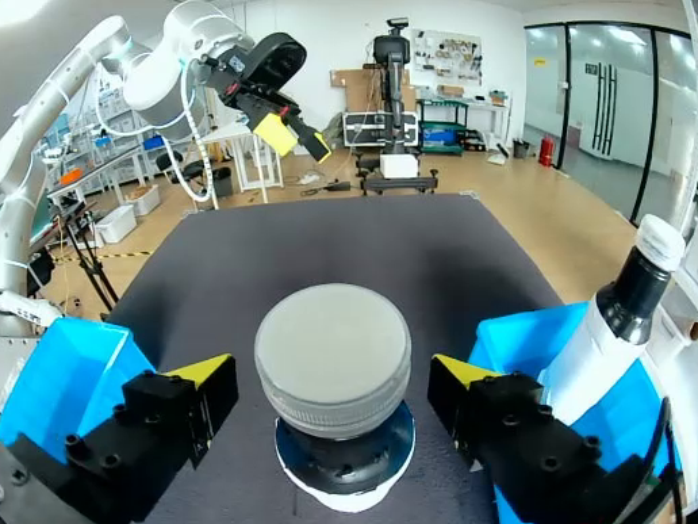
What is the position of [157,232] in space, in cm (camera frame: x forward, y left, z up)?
(214.6, 171.3, 26.5)

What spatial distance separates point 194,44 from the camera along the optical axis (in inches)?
10.20

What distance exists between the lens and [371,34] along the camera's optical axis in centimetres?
298.5

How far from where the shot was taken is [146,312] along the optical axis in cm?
33.9

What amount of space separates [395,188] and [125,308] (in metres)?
2.269

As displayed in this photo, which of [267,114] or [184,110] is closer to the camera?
[267,114]

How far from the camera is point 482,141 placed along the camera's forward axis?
3.630 metres

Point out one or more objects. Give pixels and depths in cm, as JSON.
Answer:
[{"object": "cap", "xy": [332, 341], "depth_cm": 6.7}]

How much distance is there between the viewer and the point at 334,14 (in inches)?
109.59

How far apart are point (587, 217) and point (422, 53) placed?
302.9 centimetres

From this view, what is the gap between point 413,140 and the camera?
327.2cm

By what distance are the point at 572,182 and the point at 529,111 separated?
5.052 feet

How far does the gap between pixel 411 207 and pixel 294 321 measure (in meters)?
0.524

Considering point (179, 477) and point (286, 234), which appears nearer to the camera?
point (179, 477)

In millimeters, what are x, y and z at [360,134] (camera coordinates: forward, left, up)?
(3189, -141, 1521)

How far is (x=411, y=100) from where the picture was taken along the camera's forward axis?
2.968 meters

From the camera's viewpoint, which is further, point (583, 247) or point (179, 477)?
point (583, 247)

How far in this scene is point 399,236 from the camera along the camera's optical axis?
1.562 ft
